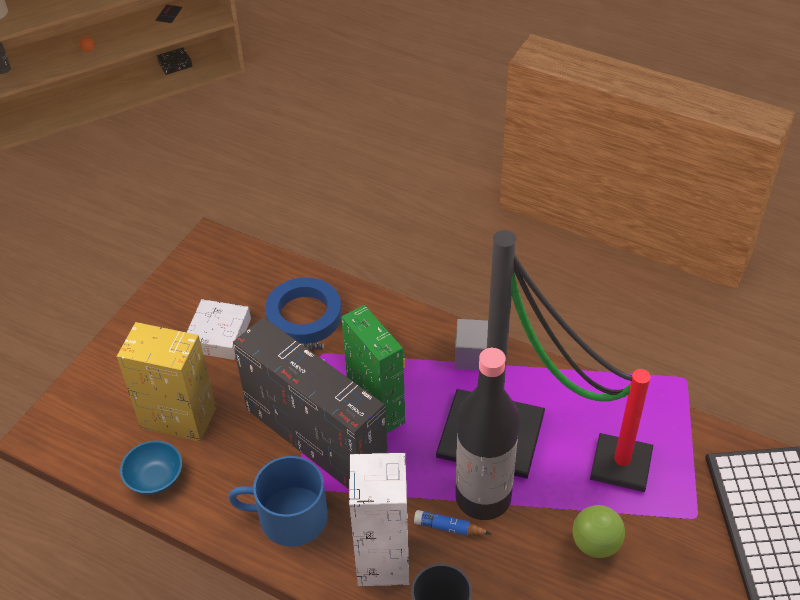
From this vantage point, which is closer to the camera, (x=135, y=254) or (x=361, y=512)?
(x=361, y=512)

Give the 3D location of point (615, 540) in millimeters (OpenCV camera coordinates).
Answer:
(272, 303, 1442)

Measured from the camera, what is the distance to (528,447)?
1579 millimetres

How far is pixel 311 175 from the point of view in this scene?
323.7 centimetres

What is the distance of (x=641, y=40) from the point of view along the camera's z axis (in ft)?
11.869

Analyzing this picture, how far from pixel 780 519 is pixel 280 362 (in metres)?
0.686

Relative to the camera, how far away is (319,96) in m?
3.467

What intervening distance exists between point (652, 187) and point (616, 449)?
4.583ft

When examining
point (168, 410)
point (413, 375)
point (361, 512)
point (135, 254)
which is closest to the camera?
point (361, 512)

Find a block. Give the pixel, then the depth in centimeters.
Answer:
(470, 343), 165.2 centimeters

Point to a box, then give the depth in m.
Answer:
[308, 400], 1.470 m

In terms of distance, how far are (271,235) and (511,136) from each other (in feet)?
2.282

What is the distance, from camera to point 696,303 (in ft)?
9.496

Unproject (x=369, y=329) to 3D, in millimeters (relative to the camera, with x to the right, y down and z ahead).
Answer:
(-41, 39, 1520)

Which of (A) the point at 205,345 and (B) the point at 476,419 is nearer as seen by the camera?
(B) the point at 476,419

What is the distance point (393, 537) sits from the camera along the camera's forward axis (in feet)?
4.498

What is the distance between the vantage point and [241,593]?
7.860 feet

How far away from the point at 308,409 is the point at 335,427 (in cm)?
5.0

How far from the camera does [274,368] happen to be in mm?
1498
